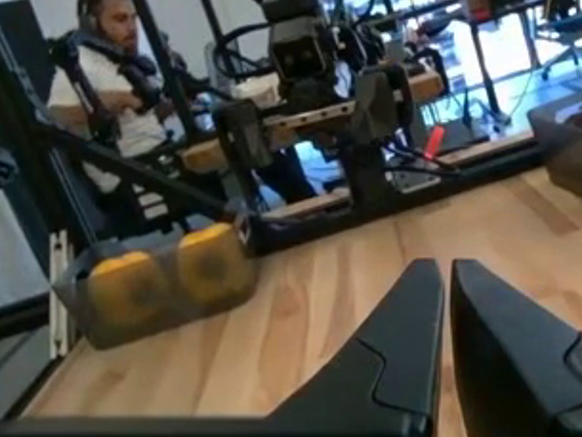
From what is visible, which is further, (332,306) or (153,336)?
(153,336)

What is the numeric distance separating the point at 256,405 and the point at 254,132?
0.232 m

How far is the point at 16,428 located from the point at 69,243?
80.5 cm

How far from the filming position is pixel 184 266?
26.30 inches

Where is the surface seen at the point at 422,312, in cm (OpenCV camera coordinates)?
(1.8, 1.2, 8.2)

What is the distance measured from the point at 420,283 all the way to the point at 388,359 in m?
0.027

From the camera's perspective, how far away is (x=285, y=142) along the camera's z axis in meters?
0.601

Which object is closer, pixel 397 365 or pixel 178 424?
pixel 178 424

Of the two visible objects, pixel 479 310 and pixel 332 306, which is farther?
pixel 332 306

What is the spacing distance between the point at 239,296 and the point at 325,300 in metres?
0.110

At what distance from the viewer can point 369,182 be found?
0.758 meters

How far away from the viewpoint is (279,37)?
58.4cm

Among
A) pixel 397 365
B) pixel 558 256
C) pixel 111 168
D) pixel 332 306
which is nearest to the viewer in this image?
pixel 397 365

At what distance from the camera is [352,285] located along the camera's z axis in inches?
24.40

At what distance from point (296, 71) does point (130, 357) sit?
1.066ft

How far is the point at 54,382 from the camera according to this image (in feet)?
2.177

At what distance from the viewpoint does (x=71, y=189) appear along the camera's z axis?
79.7 centimetres

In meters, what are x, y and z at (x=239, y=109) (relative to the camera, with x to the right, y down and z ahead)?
(-0.044, -0.099, 0.578)

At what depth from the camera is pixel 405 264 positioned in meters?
0.617

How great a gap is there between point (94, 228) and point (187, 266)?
20.9cm

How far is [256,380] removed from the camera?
1.696 ft

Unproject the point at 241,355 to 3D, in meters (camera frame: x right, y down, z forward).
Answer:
(-0.041, 0.120, 0.567)

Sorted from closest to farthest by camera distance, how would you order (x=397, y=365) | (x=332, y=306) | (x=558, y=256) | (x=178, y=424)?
(x=178, y=424), (x=397, y=365), (x=558, y=256), (x=332, y=306)
